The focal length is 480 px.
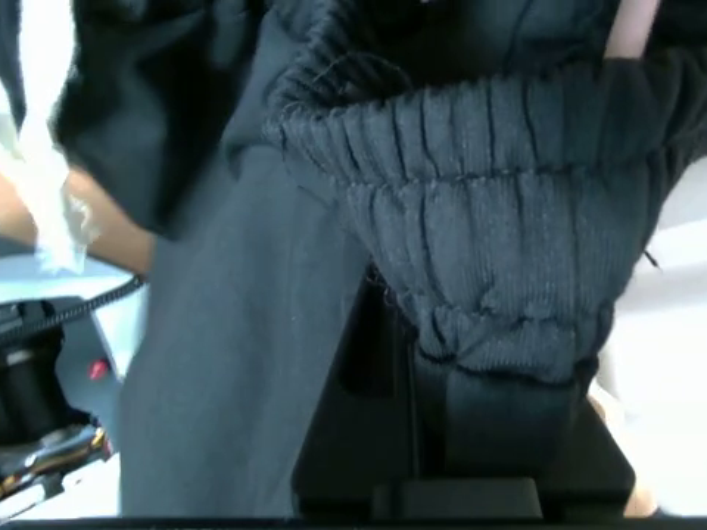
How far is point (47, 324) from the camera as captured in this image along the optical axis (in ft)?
2.747

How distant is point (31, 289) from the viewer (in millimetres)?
841

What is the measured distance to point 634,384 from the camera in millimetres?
1145

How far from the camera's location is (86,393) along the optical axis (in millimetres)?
848

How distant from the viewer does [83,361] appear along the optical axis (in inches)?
33.49

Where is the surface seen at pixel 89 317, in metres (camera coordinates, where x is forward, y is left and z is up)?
(0.852, 0.447, -0.090)

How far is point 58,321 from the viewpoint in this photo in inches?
33.06

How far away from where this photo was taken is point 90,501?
33.02 inches

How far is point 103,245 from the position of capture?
108.0 centimetres

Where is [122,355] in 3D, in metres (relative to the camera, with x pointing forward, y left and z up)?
(0.854, 0.392, -0.156)

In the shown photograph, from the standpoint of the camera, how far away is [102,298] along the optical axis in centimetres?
85.7
